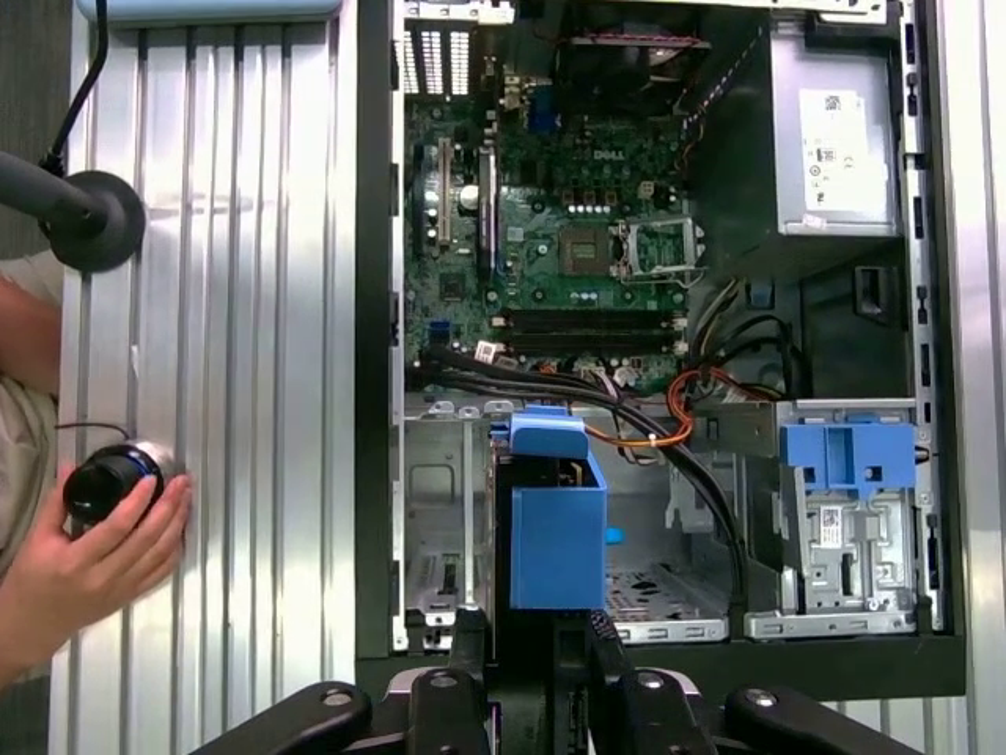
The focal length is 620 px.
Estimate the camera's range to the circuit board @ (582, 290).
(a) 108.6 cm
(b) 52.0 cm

b

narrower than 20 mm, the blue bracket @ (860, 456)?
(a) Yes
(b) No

b

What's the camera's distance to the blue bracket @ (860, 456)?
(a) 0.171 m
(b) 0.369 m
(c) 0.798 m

b

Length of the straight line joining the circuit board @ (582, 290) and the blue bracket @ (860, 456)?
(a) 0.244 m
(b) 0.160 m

a

